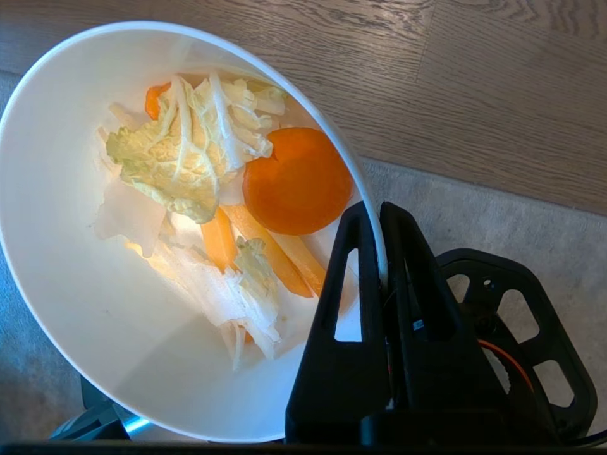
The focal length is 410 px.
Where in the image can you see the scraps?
(222, 190)

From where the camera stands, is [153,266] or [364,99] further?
[364,99]

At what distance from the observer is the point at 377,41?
2.211ft

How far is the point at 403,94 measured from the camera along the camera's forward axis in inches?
27.20

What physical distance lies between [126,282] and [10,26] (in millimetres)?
829

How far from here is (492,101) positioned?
2.197 ft

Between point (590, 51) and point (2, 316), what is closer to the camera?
point (590, 51)

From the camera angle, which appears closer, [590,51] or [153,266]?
[153,266]

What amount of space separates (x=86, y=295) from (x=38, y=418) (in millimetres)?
1088

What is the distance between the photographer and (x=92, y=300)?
0.515 ft

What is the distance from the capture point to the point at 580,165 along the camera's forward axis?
674 mm

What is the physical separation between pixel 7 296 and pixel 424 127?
92.2cm

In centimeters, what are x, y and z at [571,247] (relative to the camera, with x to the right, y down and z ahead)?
(50.8, 3.8, 71.4)

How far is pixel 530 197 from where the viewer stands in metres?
0.702

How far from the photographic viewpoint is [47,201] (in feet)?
0.476

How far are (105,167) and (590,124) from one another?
2.538 ft

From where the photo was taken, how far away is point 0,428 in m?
1.028

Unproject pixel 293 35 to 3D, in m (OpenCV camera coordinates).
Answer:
(-0.015, -0.327, 0.693)

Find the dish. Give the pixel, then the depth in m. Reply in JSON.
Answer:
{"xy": [65, 265], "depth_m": 0.152}
